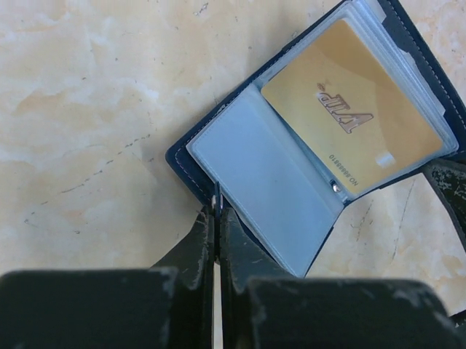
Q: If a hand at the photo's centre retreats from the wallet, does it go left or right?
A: Left
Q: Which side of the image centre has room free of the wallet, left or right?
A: Left
